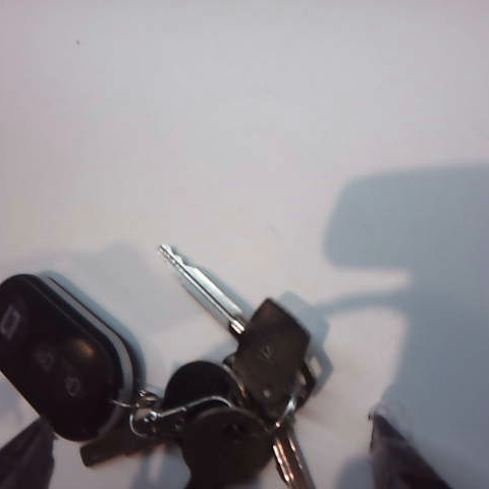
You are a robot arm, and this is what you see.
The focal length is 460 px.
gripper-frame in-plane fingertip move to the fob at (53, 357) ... Left: 57 millimetres, then down: 28 millimetres.
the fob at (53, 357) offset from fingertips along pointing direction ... 45 millimetres.
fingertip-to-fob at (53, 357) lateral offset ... Left: 57 millimetres.
